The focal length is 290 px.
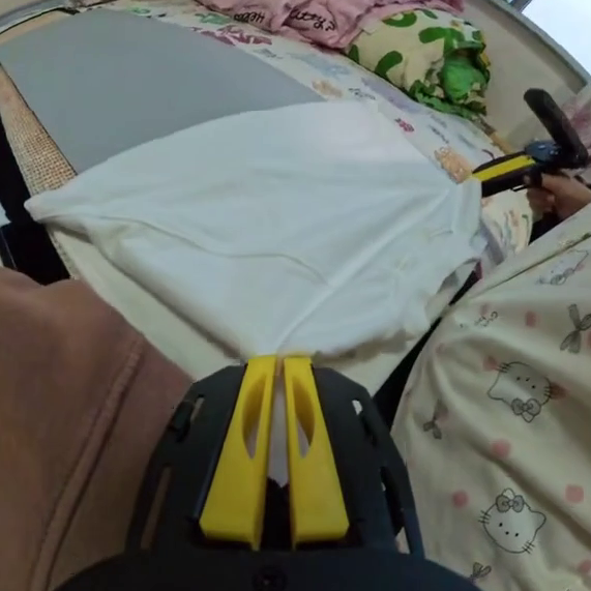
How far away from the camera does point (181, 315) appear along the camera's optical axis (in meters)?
0.228

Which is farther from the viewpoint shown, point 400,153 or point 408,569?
point 400,153

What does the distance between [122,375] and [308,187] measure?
0.981 ft

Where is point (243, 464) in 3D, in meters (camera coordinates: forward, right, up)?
(0.068, -0.014, -0.045)

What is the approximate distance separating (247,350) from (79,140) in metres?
0.342

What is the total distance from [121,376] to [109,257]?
167 millimetres

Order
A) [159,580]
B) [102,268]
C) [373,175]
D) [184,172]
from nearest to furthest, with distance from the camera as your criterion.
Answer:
[159,580] < [102,268] < [184,172] < [373,175]

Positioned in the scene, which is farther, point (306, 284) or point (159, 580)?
point (306, 284)

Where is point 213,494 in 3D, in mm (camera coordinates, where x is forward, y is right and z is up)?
(58, -20, -48)

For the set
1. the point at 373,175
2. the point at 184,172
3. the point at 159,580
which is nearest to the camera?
the point at 159,580

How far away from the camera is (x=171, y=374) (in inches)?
5.49

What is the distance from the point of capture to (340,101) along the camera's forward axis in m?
0.522

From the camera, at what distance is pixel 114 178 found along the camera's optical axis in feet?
0.878

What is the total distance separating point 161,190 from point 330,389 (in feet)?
0.907

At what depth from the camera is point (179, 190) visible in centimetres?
28.5

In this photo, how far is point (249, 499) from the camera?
0.190ft

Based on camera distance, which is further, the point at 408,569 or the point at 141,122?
the point at 141,122

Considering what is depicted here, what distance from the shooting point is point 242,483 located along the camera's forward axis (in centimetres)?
6.2

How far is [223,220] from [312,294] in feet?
0.377

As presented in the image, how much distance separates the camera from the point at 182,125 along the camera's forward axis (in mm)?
337

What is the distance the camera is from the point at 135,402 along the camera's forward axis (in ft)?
0.351

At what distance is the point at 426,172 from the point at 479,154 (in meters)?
0.465

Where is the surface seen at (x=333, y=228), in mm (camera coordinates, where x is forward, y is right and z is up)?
(315, 42, 74)
